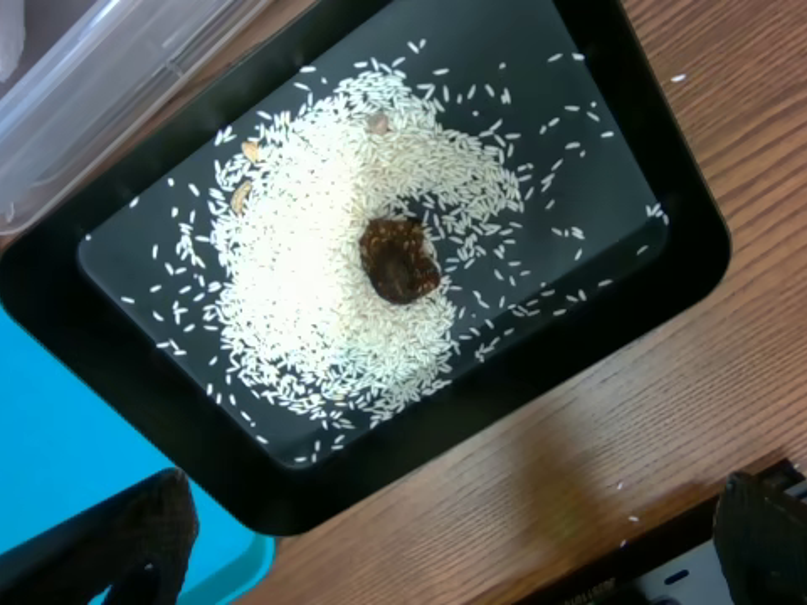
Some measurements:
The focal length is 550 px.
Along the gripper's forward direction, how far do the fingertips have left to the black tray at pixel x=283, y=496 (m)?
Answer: 0.16 meters
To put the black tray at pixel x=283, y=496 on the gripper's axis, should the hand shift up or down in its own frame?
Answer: down
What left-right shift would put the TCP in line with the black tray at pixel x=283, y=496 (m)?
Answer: left: 0.10 meters
